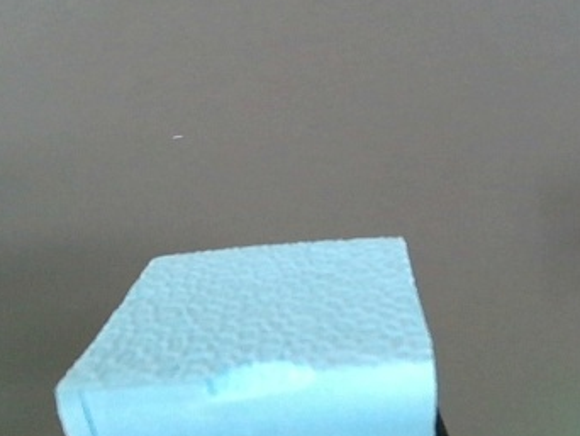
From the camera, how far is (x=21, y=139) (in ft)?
1.810

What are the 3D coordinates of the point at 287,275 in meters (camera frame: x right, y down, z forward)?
(0.000, 0.013, 0.146)

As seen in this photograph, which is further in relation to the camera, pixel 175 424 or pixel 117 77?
pixel 117 77

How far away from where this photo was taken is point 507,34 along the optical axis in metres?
0.509

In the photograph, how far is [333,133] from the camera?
541 millimetres

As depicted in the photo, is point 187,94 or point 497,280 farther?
point 497,280

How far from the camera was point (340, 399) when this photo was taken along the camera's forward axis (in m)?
0.105

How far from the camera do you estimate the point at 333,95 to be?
1.740 feet

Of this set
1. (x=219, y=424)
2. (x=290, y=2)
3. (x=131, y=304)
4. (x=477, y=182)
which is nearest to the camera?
(x=219, y=424)

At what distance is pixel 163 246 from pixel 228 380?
1.585 ft

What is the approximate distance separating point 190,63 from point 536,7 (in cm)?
27.8

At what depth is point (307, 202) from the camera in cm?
56.2

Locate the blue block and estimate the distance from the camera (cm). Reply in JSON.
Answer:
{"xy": [263, 367], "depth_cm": 10.8}

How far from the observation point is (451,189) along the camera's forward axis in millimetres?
553

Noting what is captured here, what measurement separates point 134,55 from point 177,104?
5.1 centimetres

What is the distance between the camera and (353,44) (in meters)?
0.517

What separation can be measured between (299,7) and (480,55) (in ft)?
0.492

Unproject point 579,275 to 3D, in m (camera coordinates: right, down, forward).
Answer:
(0.258, 0.052, 0.576)
